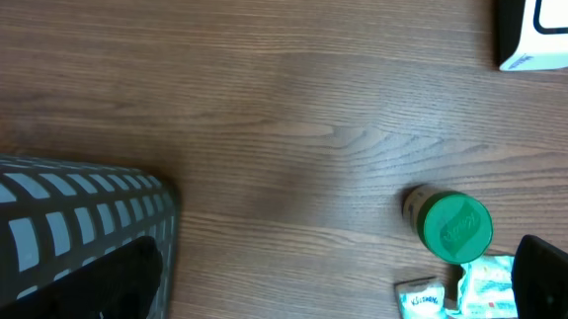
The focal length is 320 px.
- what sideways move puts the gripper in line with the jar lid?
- right 131 mm
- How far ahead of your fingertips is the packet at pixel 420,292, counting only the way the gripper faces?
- ~173 mm
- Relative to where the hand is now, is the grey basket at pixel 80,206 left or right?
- left
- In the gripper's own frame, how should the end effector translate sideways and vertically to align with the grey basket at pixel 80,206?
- left 149 mm and down 53 mm
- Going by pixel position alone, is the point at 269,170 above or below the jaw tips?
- above
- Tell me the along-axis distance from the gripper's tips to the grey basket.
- ~92 mm
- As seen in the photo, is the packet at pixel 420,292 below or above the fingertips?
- below
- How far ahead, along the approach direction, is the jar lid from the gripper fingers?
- ~163 mm
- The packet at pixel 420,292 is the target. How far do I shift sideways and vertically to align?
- right 115 mm and down 233 mm
